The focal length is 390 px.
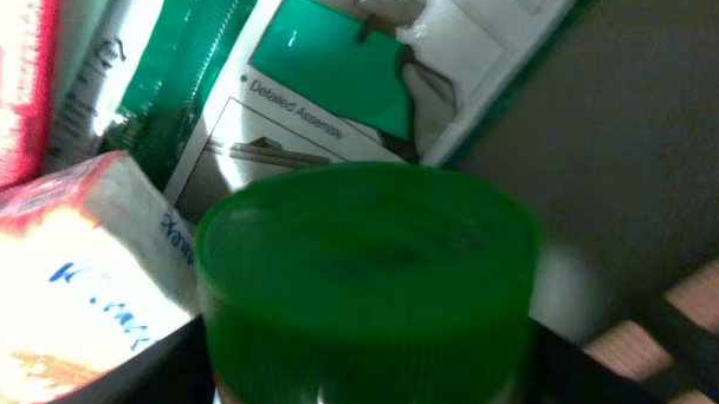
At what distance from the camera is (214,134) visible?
0.313 ft

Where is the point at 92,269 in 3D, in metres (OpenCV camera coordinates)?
(-0.049, 0.013, 0.070)

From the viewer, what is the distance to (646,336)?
0.340 feet

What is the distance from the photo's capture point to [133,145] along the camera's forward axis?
0.322 feet

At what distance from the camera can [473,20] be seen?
0.278ft

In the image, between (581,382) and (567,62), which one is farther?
(567,62)

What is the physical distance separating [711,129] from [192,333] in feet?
0.44

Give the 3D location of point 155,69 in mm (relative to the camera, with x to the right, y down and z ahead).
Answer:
(-49, -32, 91)

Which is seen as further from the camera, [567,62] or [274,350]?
[567,62]

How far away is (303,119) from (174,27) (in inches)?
1.41

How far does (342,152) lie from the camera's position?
0.10 metres

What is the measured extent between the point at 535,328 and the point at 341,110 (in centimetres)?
6.6

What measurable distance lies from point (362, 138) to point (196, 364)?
0.210ft

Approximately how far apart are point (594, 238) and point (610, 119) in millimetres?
33

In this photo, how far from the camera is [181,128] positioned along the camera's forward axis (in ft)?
0.31

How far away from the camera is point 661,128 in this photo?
98 millimetres

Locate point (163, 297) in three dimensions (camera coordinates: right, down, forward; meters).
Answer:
(-0.038, 0.019, 0.075)

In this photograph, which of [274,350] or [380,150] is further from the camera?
[380,150]

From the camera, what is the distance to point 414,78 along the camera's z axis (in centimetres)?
8.9

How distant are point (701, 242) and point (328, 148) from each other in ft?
0.34

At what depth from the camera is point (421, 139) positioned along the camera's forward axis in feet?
0.31
